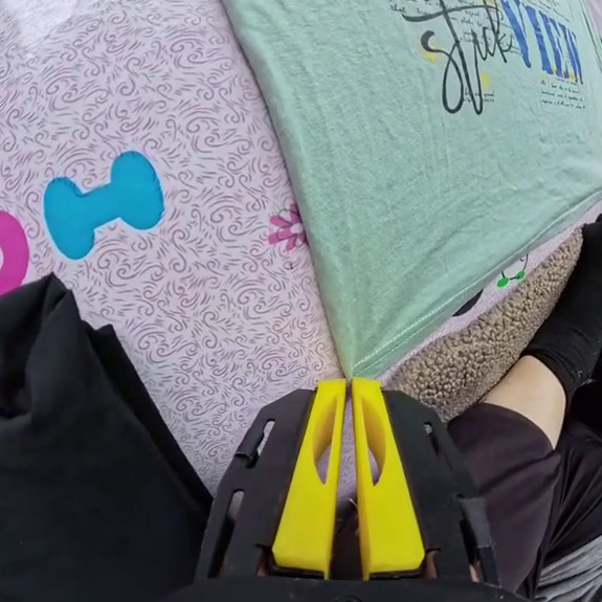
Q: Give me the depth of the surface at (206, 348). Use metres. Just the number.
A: 0.152
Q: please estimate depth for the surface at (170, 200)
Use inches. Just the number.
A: 5.0
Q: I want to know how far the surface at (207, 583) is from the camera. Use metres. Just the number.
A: 0.039
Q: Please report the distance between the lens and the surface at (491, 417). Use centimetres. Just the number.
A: 21.5
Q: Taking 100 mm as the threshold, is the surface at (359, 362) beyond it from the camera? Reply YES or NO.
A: YES.
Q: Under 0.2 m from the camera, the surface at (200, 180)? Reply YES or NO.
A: YES.
